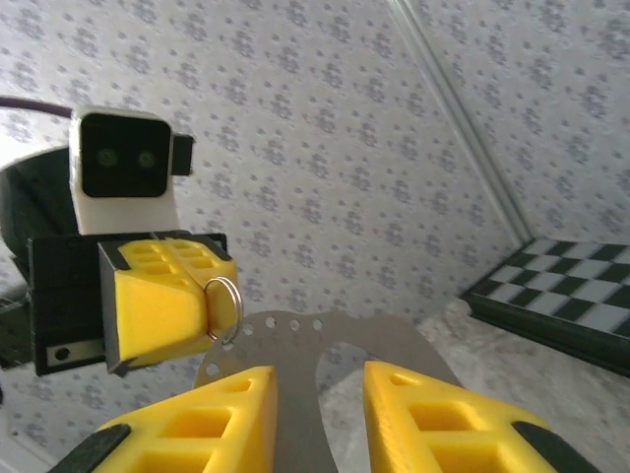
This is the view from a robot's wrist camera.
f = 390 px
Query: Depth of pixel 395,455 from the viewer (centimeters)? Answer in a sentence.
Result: Pixel 395,455 has a depth from the camera of 6.1 cm.
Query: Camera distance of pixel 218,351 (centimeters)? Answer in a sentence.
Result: Pixel 218,351 is at a depth of 11.5 cm.
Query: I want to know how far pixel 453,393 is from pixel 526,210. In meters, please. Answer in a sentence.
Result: Measured point to point, pixel 453,393 and pixel 526,210 are 0.822 m apart.
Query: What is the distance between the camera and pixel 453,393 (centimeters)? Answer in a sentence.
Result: The depth of pixel 453,393 is 7.3 cm.
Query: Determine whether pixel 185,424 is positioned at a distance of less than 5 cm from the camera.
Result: Nope
